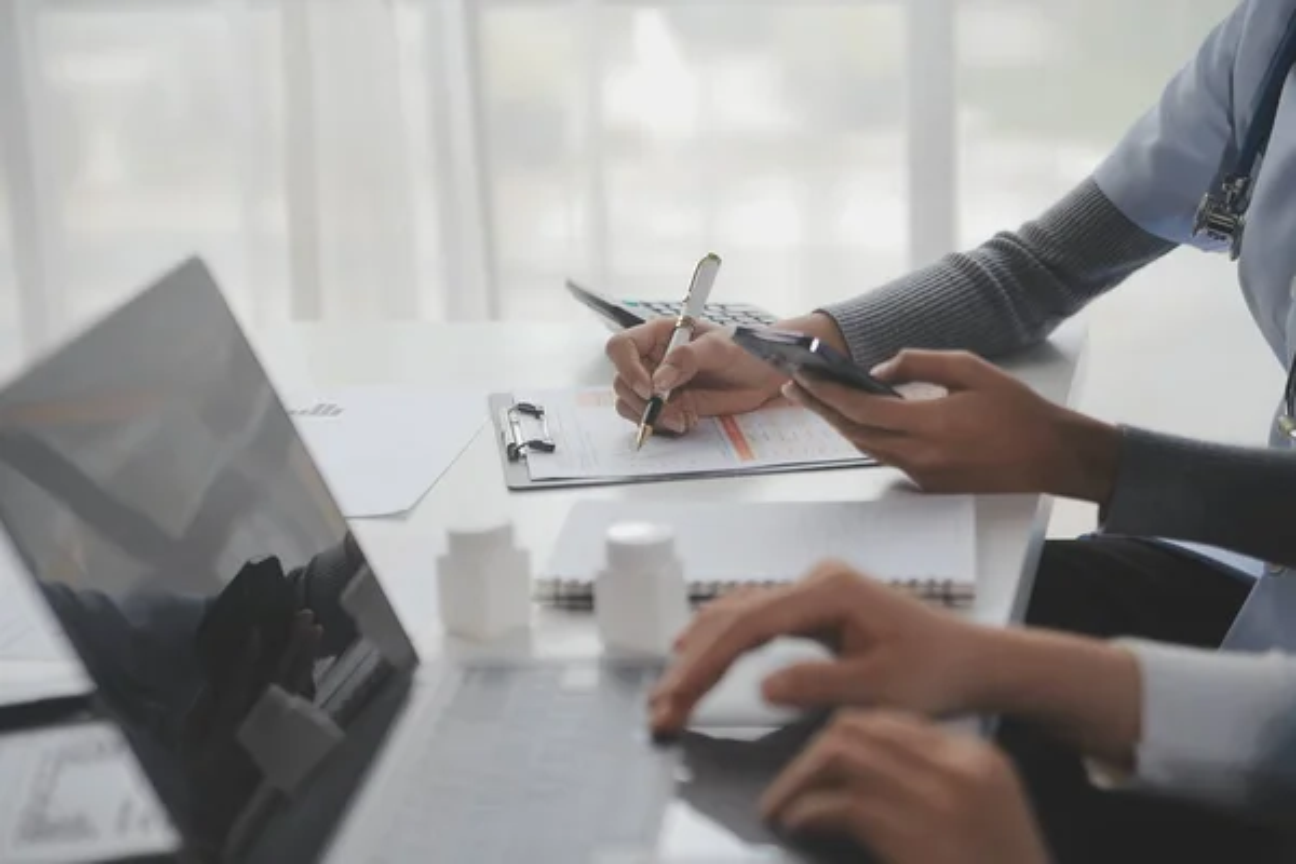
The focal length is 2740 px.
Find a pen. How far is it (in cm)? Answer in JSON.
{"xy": [681, 335], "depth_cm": 184.2}
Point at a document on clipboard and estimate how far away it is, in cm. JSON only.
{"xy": [612, 443], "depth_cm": 177.7}
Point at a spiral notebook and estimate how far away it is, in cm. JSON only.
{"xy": [783, 543], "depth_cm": 157.6}
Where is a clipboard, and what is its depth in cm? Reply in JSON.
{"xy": [541, 437], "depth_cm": 178.4}
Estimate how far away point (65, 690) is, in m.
1.481
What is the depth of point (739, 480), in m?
1.706
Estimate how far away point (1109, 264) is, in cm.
198.6
